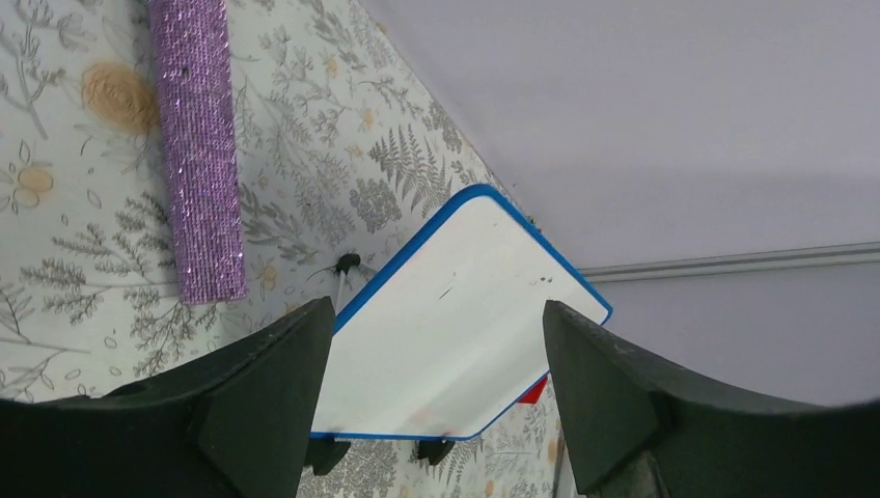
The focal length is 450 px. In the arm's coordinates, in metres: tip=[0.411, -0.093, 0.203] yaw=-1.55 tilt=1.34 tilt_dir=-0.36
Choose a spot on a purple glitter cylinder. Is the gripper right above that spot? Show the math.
Purple glitter cylinder: pixel (188, 21)
Spot straight below the gripper: (147, 333)
Gap right in the image: about -0.027 m, ignoring height (the point only appears right of the landing spot because of the viewpoint)
Gap up in the image: about 0.170 m
Image right, in the arm's axes = (cos(yaw), sin(yaw)) = (cos(-1.55), sin(-1.55)) = (0.021, -1.000)
Image up, in the arm's axes = (-sin(yaw), cos(yaw)) = (1.000, 0.021)
Move = gap right * image right + gap up * image up = -0.027 * (0.021, -1.000) + 0.170 * (1.000, 0.021) = (0.169, 0.031) m
New position = tip + move = (0.411, -0.093) + (0.169, 0.031) = (0.580, -0.062) m
Length of the move = sqrt(0.169^2 + 0.031^2) = 0.172 m
Lined up (within 0.02 m)? 0.172 >= 0.02, so no
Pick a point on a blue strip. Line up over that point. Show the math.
Blue strip: pixel (480, 189)
Spot straight below the gripper: (147, 333)
Gap right in the image: about 0.072 m
Gap up in the image: about 0.074 m
Image right, in the arm's axes = (cos(yaw), sin(yaw)) = (cos(-1.55), sin(-1.55)) = (0.021, -1.000)
Image up, in the arm's axes = (-sin(yaw), cos(yaw)) = (1.000, 0.021)
Move = gap right * image right + gap up * image up = 0.072 * (0.021, -1.000) + 0.074 * (1.000, 0.021) = (0.076, -0.070) m
New position = tip + move = (0.411, -0.093) + (0.076, -0.070) = (0.487, -0.163) m
Length of the move = sqrt(0.076^2 + (-0.070)^2) = 0.103 m
Lined up before moving (within 0.02 m)? 0.103 >= 0.02, so no
